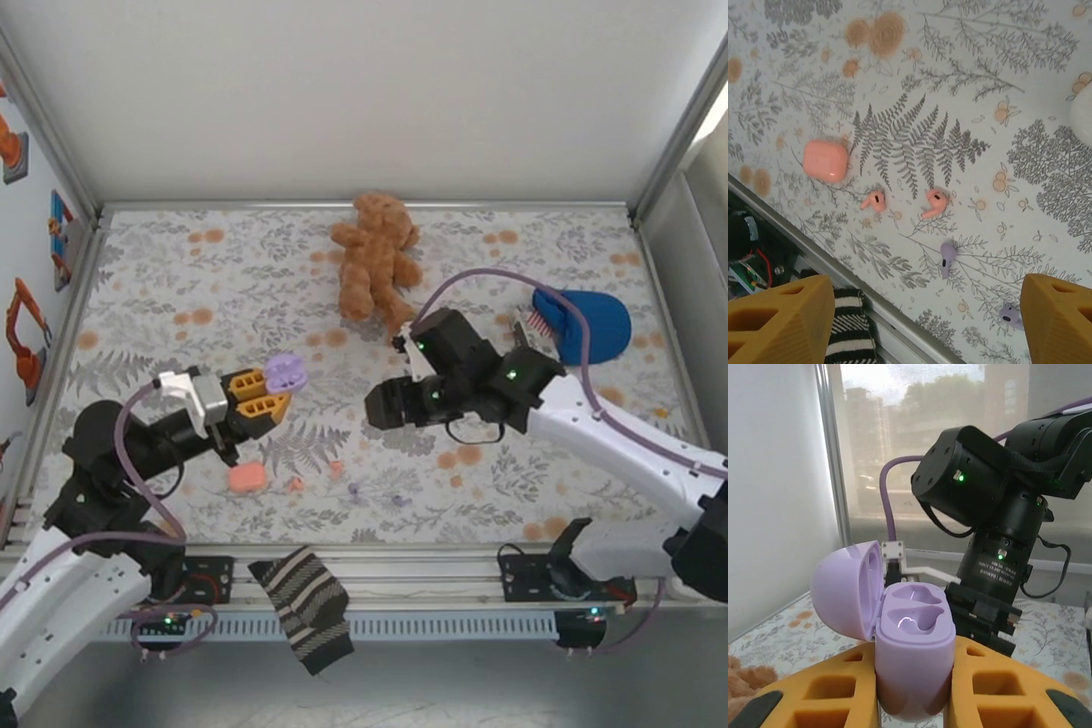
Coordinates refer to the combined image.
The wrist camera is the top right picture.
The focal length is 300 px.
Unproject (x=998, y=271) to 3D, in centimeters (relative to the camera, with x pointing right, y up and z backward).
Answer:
(7.6, -7.7, -25.4)

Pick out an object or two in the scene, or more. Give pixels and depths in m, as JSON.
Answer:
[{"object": "closed salmon-pink charging case", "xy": [825, 160], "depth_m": 0.336}]

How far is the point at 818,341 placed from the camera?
8.4cm

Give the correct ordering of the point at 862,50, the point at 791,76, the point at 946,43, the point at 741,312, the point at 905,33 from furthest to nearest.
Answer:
the point at 791,76 → the point at 862,50 → the point at 905,33 → the point at 946,43 → the point at 741,312

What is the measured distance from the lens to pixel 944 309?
28.2cm

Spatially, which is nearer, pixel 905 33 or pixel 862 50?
pixel 905 33

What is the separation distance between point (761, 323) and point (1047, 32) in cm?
26.2

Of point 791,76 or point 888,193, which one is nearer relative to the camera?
point 888,193

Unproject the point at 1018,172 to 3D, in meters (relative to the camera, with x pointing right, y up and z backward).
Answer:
(0.090, 0.008, -0.243)

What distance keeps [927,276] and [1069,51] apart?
0.23 meters

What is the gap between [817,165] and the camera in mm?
341

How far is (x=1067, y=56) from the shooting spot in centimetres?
22.2

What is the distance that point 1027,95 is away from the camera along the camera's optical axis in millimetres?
238

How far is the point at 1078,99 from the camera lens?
8.09 inches

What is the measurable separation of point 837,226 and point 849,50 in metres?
0.20

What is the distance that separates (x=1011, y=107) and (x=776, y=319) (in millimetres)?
231

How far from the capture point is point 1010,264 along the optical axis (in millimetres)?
248

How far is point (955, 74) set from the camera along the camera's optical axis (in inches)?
10.68
